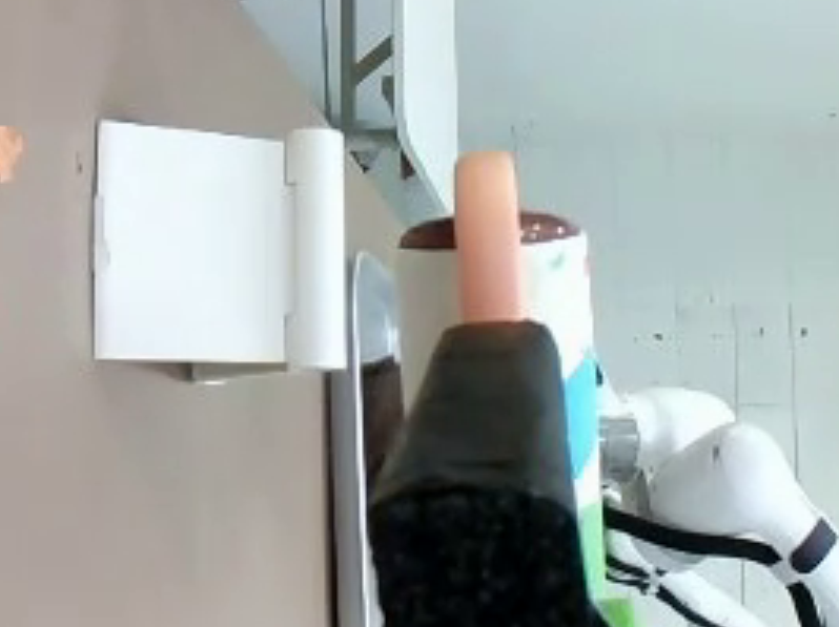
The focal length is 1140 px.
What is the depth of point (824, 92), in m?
3.779
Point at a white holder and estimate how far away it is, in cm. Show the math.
Location: (219, 225)
Opposite edges: (96, 248), (345, 248)
Span in pixels = 345 − 96 = 249 px
True span ≈ 10.9 cm
Distance = focal length × true span ÷ span in pixels = 1140 × 10.9 ÷ 249 = 49.9 cm
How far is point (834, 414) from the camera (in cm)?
399.7
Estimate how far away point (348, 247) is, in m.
0.995
